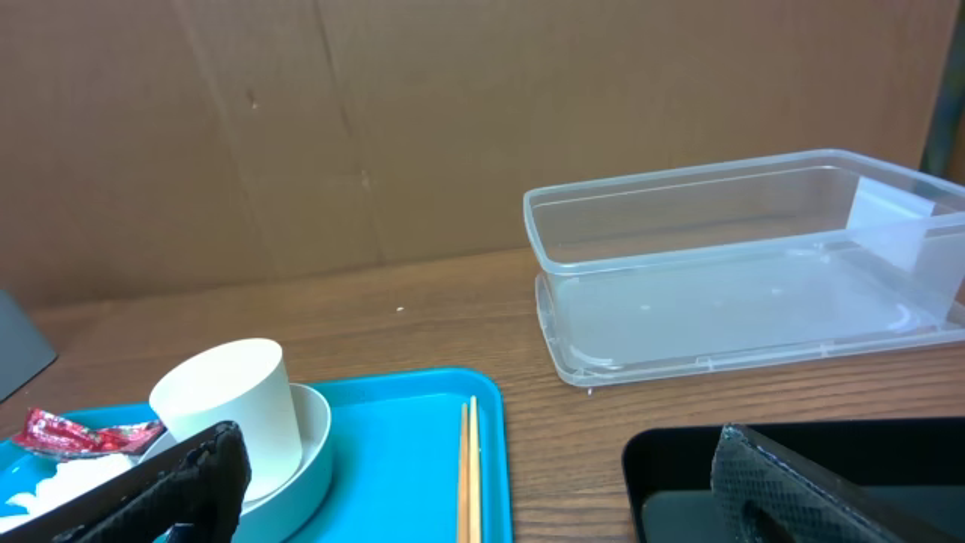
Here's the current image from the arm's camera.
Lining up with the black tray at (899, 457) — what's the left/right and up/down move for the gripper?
Move 0.221 metres to the right and 0.125 metres down to align with the black tray at (899, 457).

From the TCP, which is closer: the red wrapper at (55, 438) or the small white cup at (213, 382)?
Closest is the small white cup.

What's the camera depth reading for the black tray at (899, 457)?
The camera is 0.255 metres from the black tray at (899, 457).

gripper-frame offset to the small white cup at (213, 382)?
In the end effector's own frame, reaching the small white cup at (213, 382) takes a move of 0.172 metres to the left, 0.125 metres down and 0.182 metres forward.

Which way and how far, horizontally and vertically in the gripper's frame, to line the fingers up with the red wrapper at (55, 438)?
To line the gripper up with the red wrapper at (55, 438) in its own frame, it should move 0.322 metres to the left and 0.198 metres down.

